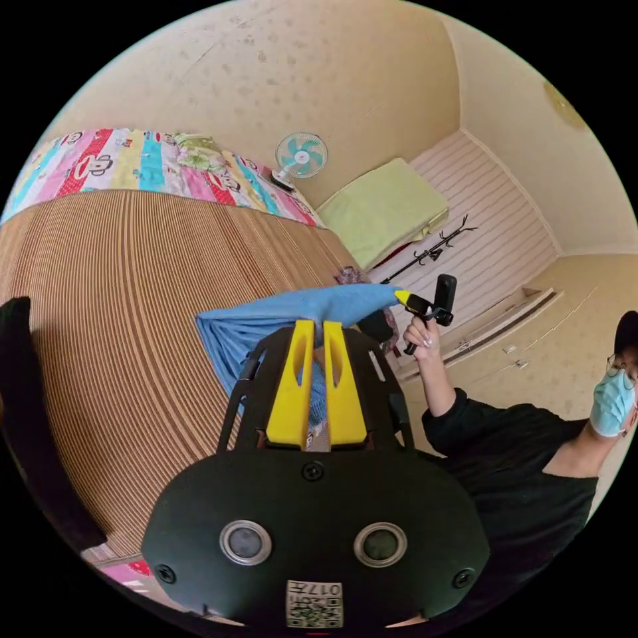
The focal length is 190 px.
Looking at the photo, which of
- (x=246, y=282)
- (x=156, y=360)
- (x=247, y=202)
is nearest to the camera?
(x=156, y=360)

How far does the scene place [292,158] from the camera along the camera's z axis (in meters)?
0.992

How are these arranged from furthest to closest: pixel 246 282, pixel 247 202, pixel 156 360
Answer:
pixel 247 202 → pixel 246 282 → pixel 156 360

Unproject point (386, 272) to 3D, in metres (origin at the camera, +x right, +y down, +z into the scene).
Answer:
(0.835, -0.699, 2.280)

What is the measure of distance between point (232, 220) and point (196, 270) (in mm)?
324

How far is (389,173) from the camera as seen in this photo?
1611mm

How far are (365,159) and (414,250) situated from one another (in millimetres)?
1202

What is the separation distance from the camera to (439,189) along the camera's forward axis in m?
1.595

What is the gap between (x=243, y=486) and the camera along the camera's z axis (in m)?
0.040

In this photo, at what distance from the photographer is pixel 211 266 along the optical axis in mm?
447

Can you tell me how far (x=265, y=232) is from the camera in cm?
71.2

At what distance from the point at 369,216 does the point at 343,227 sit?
12.58 inches

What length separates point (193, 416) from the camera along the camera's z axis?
0.254 metres

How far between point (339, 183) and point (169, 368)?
90.75 inches

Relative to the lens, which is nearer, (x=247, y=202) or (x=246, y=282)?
(x=246, y=282)

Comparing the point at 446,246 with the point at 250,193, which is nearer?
the point at 250,193

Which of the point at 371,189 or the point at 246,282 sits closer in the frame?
the point at 246,282

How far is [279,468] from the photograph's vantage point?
4.6 cm

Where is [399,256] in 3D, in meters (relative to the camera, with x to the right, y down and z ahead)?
(0.968, -0.871, 2.119)

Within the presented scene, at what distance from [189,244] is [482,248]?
104.06 inches

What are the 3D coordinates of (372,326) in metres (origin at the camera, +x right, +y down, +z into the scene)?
(0.250, 0.002, 0.907)

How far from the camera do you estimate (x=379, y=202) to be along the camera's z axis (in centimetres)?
173.9

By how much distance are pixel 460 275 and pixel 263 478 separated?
2.546 meters
